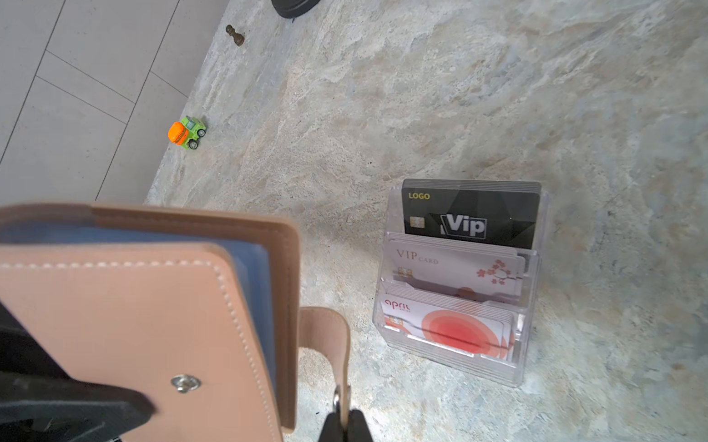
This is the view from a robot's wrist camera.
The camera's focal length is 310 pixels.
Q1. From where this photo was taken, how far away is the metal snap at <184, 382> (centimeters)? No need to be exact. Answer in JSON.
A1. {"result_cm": 10}

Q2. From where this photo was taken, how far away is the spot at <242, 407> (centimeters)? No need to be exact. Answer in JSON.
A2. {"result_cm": 11}

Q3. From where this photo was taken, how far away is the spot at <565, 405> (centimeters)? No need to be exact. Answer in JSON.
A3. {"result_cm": 21}

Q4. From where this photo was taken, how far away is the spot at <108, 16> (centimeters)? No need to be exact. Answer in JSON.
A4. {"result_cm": 50}

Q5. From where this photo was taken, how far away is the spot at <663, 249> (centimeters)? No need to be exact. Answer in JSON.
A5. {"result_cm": 21}

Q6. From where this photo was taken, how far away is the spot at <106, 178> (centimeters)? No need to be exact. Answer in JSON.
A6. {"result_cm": 56}

